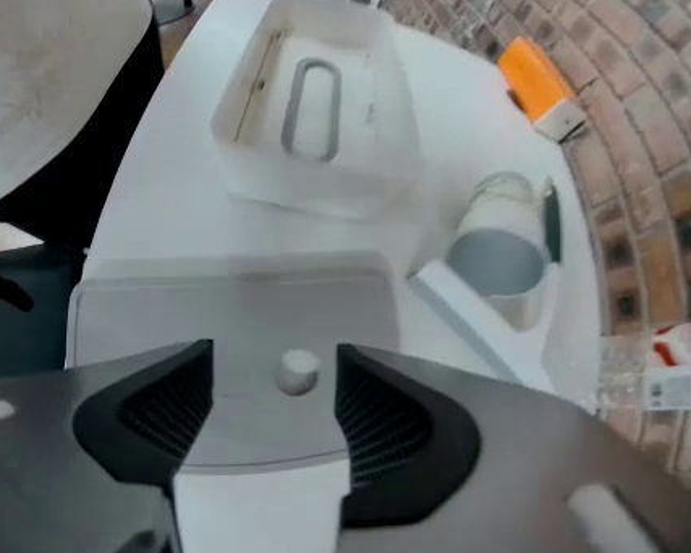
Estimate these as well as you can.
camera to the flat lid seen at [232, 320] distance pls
Roughly 0.147 m
